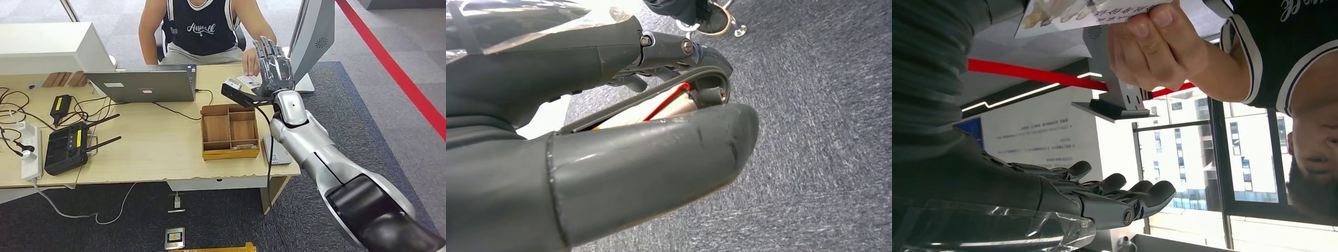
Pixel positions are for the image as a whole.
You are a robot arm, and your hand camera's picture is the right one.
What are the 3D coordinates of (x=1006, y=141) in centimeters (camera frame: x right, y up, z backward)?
(-202.8, -22.3, -424.7)

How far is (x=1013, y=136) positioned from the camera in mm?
4148

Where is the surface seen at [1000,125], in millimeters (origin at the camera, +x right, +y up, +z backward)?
(-2181, 66, -4332)

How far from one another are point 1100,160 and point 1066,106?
1.022 meters

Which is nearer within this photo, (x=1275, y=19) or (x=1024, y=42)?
(x=1275, y=19)

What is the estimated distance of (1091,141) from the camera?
3.320 meters

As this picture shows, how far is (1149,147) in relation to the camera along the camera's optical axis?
4.079 m

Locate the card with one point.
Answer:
(1086, 11)

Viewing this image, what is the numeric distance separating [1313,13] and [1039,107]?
3.713m

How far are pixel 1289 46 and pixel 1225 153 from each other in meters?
2.949

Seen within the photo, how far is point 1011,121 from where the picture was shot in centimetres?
418.5

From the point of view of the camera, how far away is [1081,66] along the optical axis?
3.590 meters

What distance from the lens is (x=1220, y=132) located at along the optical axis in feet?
10.833

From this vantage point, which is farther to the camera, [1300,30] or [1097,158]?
[1097,158]

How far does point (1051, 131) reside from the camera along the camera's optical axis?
3691 millimetres

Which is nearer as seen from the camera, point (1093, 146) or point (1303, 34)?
point (1303, 34)

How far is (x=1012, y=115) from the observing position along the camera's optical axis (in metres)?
4.166

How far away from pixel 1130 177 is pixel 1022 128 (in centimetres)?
209.8
